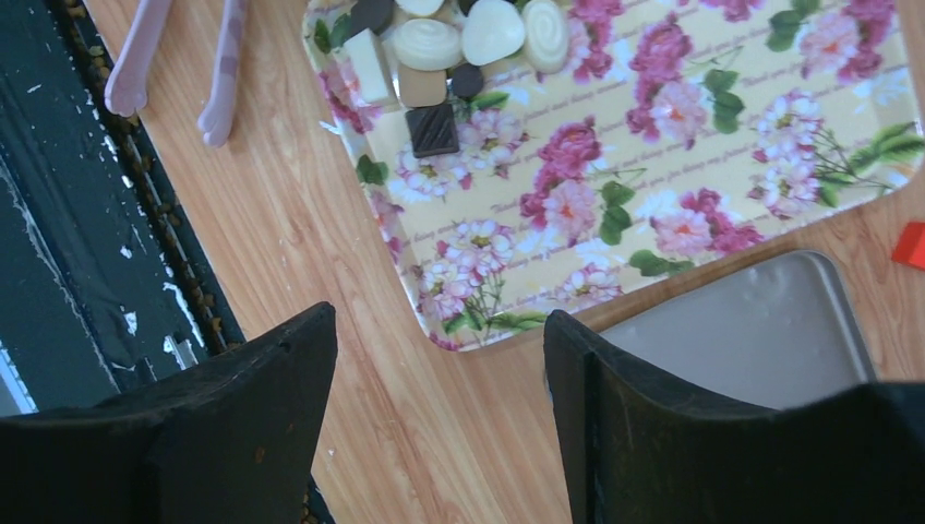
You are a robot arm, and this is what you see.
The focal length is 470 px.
| the chocolate located at (432, 122) from gripper fingertips (mm) | 141 |
| fingertips → the red block located at (910, 246) (mm) | 297 |
| fingertip-to-floral tray located at (721, 126) distance (mm) | 216 |
